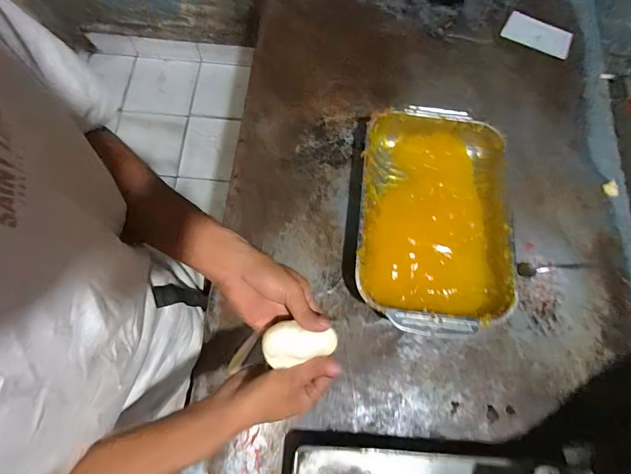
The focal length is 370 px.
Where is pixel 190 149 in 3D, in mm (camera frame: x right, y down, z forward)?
(-543, -377, 1588)

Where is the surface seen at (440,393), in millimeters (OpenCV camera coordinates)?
(210, 263, 619)

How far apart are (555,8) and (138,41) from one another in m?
1.57

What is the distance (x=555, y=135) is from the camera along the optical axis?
77.1 cm

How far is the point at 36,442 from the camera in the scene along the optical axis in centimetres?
22.5

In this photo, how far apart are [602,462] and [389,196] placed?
0.56m

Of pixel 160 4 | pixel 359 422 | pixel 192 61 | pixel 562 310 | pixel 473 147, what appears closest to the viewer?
pixel 359 422

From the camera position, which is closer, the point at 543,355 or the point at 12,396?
the point at 12,396

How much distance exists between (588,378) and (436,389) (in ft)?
0.89

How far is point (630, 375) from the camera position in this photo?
637 millimetres

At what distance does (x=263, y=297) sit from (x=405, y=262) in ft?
1.07

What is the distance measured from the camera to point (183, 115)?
1608mm

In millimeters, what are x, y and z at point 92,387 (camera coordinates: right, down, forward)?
(-164, 110, 268)

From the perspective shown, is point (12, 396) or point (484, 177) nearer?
point (12, 396)

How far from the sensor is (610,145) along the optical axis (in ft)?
2.50

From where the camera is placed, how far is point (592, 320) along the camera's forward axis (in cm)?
65.9

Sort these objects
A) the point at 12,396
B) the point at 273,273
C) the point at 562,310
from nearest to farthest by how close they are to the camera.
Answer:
1. the point at 12,396
2. the point at 273,273
3. the point at 562,310

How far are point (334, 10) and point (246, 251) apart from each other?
0.79 meters

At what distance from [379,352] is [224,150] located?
3.969ft

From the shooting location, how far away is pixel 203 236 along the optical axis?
1.271 feet

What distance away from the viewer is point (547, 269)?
68.9cm

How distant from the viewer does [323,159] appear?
74.6 centimetres

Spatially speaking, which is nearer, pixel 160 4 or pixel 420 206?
pixel 420 206
